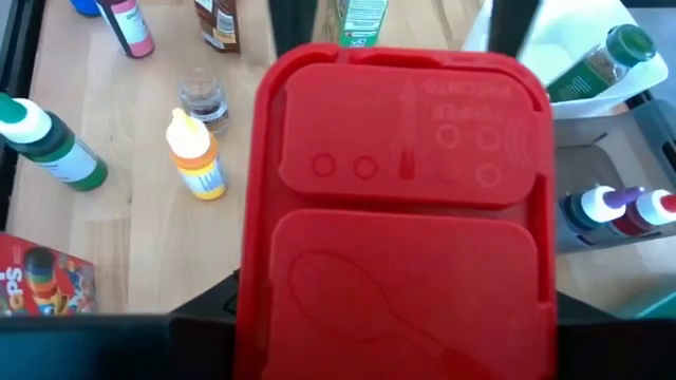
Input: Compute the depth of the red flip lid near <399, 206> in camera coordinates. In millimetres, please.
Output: around 53 millimetres
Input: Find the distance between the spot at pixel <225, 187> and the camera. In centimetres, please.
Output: around 32 centimetres
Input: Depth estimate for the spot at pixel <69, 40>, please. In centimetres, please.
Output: around 36 centimetres
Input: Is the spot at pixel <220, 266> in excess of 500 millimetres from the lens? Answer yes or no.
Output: no
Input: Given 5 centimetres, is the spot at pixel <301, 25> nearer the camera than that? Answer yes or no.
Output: no
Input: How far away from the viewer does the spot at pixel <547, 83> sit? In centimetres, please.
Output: around 46 centimetres
